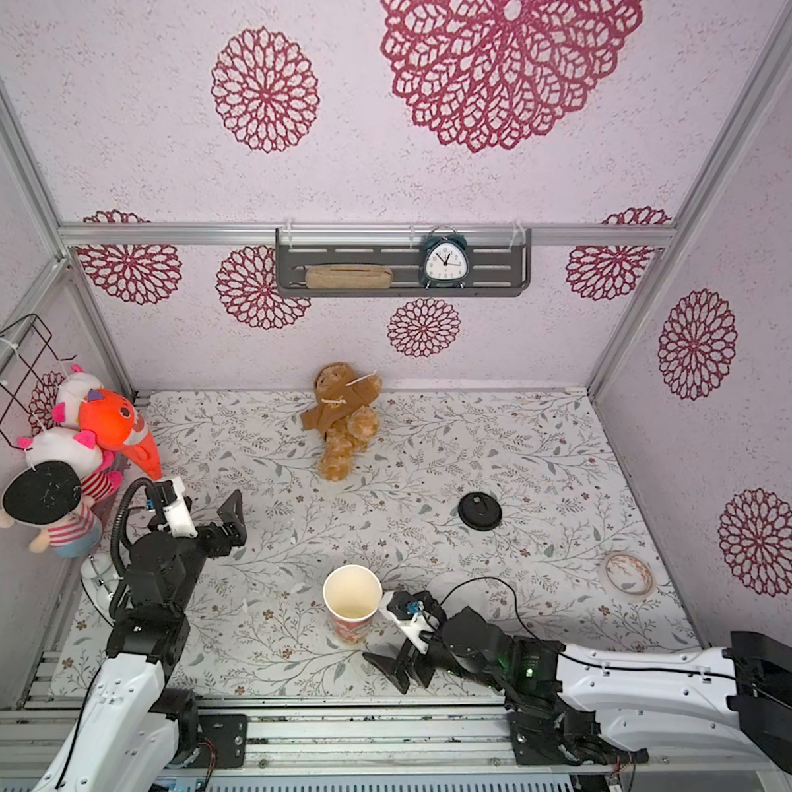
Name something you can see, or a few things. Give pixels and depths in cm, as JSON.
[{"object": "black cup lid", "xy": [479, 511], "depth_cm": 100.7}, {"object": "black wire basket", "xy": [1, 396], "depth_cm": 76.8}, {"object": "pink white pig plush", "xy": [64, 441], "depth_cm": 85.8}, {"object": "brown teddy bear plush", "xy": [343, 408], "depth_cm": 109.1}, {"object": "black-haired doll plush", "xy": [51, 496], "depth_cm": 78.4}, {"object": "teal alarm clock", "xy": [445, 262], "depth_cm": 91.6}]
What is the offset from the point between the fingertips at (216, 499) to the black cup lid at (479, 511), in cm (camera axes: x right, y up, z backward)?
48.8, -4.9, -20.1
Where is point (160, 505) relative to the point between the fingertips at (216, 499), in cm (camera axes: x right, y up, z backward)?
-3.9, 1.0, 14.8
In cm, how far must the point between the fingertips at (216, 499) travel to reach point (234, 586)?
20.9
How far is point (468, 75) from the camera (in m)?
0.766
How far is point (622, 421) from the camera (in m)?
1.181
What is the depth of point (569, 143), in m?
0.842
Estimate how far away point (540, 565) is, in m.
0.947
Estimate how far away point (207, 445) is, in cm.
113.9
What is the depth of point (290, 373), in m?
1.244
